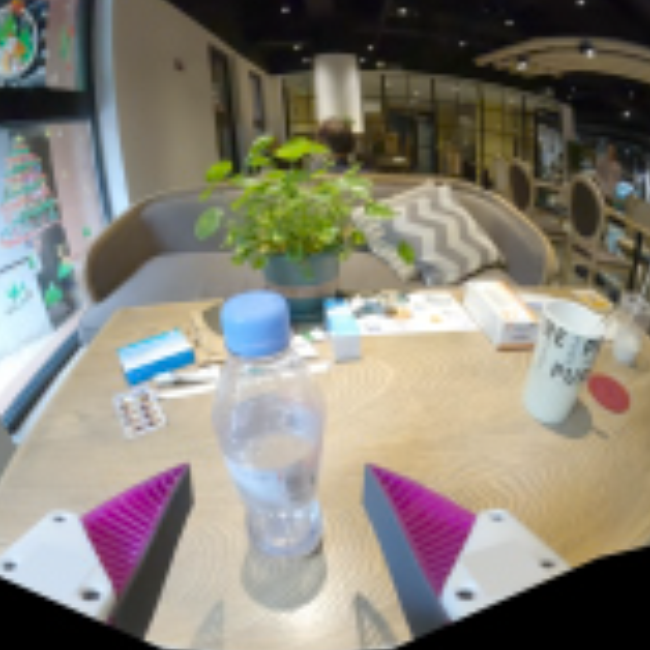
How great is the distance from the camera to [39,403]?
92.3 centimetres

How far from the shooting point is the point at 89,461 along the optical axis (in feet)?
1.050

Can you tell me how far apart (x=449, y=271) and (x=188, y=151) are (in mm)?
2245

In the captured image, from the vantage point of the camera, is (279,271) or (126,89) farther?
(126,89)

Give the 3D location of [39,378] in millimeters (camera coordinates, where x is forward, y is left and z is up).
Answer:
(963, 989, -186)

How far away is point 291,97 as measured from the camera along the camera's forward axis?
19.126 feet

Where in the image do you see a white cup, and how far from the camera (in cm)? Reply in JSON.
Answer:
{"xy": [560, 366], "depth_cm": 33.7}

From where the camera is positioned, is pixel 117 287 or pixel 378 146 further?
pixel 378 146

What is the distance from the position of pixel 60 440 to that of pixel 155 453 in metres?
0.141

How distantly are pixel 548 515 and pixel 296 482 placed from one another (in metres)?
0.267

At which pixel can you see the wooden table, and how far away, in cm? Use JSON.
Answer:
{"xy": [436, 432], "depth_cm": 37.9}

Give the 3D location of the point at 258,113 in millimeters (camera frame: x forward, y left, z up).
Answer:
(5112, 977, 3460)

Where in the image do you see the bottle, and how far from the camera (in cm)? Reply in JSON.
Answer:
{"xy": [267, 440], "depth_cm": 17.4}

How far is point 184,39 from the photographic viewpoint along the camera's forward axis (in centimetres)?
210.6

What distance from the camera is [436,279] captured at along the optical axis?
4.274 ft

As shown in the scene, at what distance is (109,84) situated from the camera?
1.241 m

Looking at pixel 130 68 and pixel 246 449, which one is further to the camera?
pixel 130 68

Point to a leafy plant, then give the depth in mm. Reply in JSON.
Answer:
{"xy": [296, 209], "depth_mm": 509}

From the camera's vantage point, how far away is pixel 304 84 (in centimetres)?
568.4

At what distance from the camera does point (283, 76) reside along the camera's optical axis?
18.010 ft

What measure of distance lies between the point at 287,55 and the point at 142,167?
481.3cm
